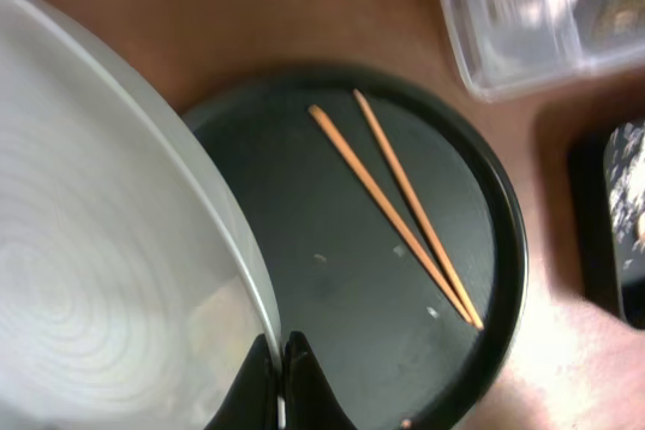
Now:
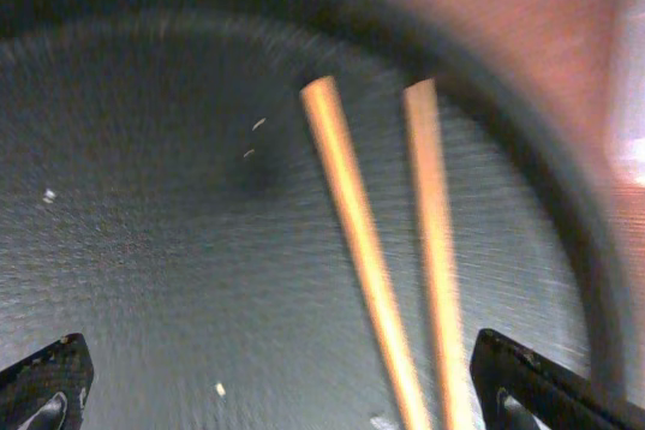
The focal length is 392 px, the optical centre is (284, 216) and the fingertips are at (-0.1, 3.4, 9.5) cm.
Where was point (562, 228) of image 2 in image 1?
[443, 131]
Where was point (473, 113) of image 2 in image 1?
[386, 96]
